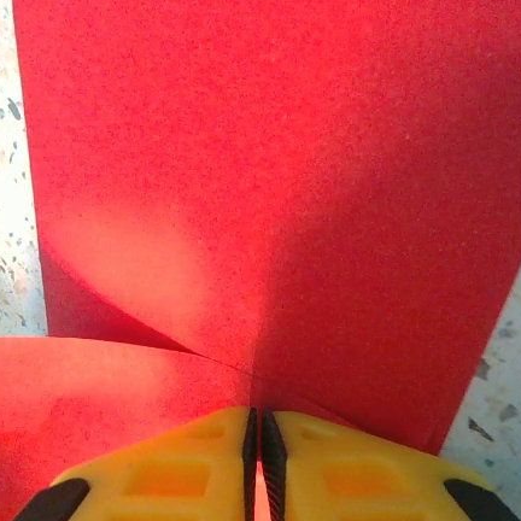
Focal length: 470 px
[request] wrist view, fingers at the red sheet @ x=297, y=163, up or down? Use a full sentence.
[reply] From the wrist cam's viewpoint, getting the tool on the red sheet @ x=297, y=163 means going up.
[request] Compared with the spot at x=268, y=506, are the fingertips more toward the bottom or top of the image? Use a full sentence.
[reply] The fingertips are closer to the top edge than the spot at x=268, y=506.
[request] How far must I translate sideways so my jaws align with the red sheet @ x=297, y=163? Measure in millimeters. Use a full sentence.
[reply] The TCP must translate sideways to align with the red sheet @ x=297, y=163, by 5 millimetres right.
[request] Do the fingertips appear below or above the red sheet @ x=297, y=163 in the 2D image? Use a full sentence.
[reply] The fingertips appear below the red sheet @ x=297, y=163 in the 2D image.
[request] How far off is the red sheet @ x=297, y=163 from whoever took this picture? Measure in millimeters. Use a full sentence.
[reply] From the viewpoint of this photo, the red sheet @ x=297, y=163 is 71 millimetres away.
